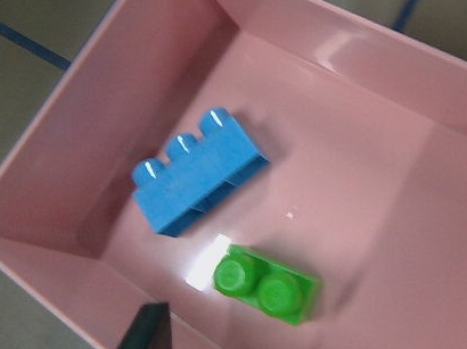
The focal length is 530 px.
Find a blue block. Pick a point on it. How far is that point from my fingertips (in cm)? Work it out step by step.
Where the fingertips would meet: pixel (329, 313), depth ≈ 16.0 cm
Blue block: pixel (175, 193), depth ≈ 38.6 cm
Forward = object depth - fingertip depth = 38.6 - 16.0 = 22.6 cm
Right of the fingertips ≈ -9.5 cm
Down from the fingertips ≈ -0.6 cm
Distance = √(forward² + right² + down²) = √(22.6² + (-9.5)² + (-0.6)²) = 24.5 cm
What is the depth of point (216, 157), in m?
0.387
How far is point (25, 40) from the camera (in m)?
0.510
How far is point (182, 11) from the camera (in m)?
0.422
